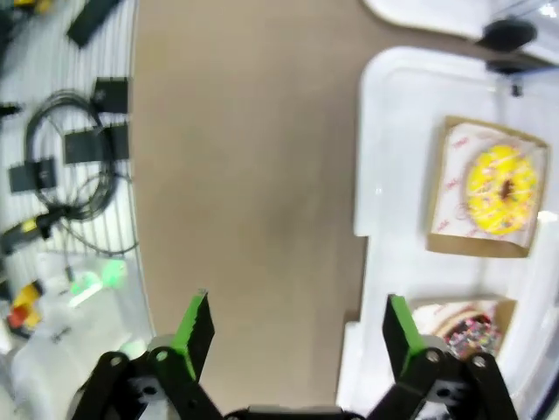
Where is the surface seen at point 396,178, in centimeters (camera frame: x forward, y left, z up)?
(29.4, -11.3, 3.8)

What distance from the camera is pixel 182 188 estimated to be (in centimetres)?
32.6

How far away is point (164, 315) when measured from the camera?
36.8cm

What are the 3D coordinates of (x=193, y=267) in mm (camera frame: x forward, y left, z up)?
(347, 98, -56)

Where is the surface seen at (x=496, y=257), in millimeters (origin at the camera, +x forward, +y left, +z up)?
(278, -226, -42)

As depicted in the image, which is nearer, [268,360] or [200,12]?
[200,12]

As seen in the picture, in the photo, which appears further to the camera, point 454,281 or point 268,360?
point 268,360

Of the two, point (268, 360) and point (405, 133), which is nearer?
point (405, 133)

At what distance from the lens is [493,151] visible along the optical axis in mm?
257

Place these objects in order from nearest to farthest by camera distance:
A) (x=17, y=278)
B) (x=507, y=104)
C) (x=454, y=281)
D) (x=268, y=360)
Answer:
(x=507, y=104) < (x=454, y=281) < (x=268, y=360) < (x=17, y=278)

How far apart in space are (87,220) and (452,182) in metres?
0.560

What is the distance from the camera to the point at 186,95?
30.1 centimetres

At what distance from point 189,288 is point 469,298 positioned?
0.323 meters

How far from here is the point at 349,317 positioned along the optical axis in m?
0.345

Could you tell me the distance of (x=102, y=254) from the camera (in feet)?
1.687

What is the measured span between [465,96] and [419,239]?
155 millimetres

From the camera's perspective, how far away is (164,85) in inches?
11.82

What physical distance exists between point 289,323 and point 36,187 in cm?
51.8

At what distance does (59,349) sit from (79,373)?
0.050 m

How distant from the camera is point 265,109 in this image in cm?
29.9

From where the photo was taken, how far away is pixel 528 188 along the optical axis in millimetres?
255

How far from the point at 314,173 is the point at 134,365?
248 millimetres

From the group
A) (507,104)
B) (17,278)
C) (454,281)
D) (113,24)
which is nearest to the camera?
(507,104)
